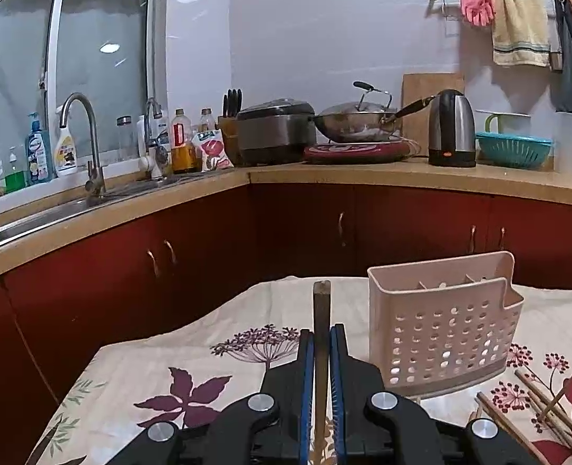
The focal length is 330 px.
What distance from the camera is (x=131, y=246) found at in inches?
27.48

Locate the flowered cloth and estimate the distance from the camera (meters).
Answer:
(160, 378), 0.390 meters

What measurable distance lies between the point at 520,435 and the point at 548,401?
2.81 inches

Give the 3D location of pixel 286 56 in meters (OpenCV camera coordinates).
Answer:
(-0.020, -0.876, 1.438)

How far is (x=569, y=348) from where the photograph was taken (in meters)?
0.312

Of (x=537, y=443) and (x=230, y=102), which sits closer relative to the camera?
(x=537, y=443)

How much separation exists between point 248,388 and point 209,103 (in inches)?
59.41

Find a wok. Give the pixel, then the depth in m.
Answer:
(355, 114), 0.966 m

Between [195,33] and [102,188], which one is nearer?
[102,188]

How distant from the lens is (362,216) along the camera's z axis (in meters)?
0.851

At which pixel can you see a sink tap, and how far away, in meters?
(94,151), 0.987 meters

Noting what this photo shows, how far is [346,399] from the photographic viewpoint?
0.073 metres

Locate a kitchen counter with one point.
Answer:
[371,172]

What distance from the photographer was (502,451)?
0.143 ft

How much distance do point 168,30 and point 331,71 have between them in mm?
816

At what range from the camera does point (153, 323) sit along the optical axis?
2.454 ft

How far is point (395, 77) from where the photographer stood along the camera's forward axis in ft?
3.897

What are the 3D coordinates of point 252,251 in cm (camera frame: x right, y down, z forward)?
(-11.2, 6.3, 107.1)

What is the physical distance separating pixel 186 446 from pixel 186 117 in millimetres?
1360

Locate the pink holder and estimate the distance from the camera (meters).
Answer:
(445,325), 0.280 meters

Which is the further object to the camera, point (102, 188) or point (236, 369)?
point (102, 188)

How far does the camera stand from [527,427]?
0.223 m

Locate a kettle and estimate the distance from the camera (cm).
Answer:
(450, 130), 77.9 cm
